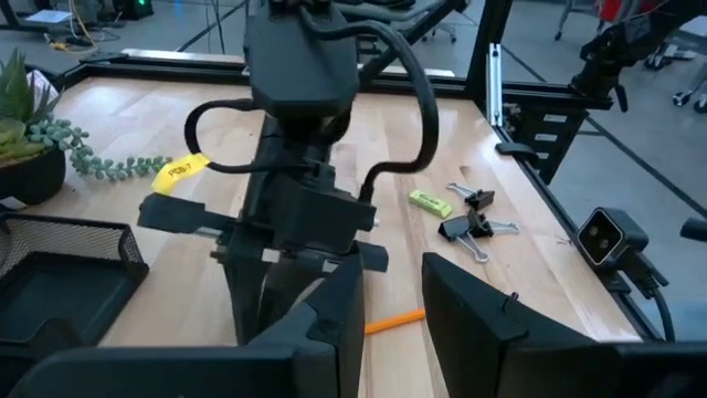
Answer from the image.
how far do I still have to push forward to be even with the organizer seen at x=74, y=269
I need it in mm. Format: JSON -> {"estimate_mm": 166}
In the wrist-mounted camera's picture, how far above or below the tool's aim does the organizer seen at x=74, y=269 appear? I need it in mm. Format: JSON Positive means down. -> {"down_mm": 101}
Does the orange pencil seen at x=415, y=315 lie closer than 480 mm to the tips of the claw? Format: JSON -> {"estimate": true}
